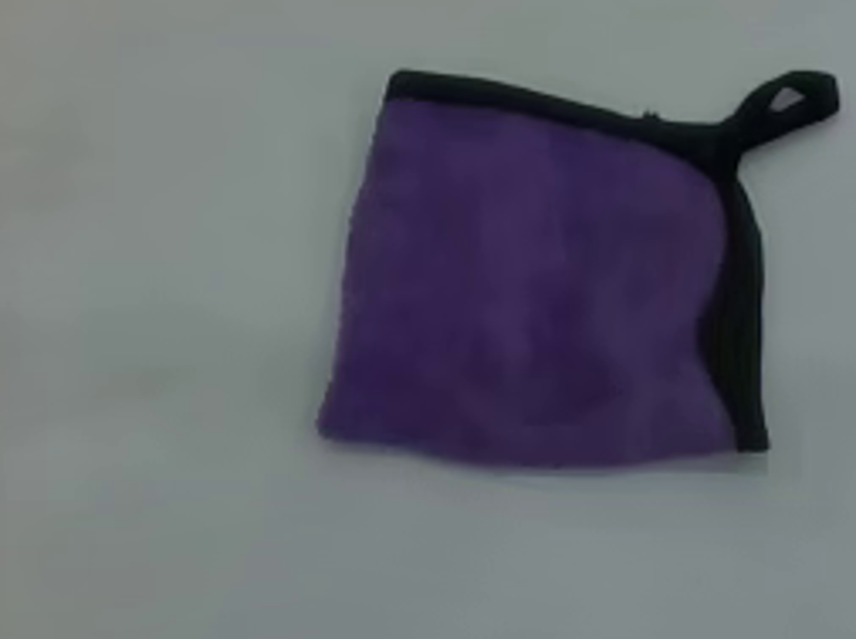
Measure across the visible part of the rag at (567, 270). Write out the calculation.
Physical size ≈ 11.6 cm
Endpoints: (343, 270), (762, 270)
Size in pixels = 762 - 343 = 419 px
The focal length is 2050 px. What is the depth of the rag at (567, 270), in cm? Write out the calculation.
Depth = focal length * physical size / size in pixels = 2050 * 11.6 / 419 = 56.8 cm
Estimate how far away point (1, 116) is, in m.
0.599
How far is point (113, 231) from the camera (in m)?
0.579
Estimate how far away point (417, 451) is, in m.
0.542
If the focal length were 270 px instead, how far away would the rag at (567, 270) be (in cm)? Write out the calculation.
Depth = focal length * physical size / size in pixels = 270 * 11.6 / 419 = 7.5 cm
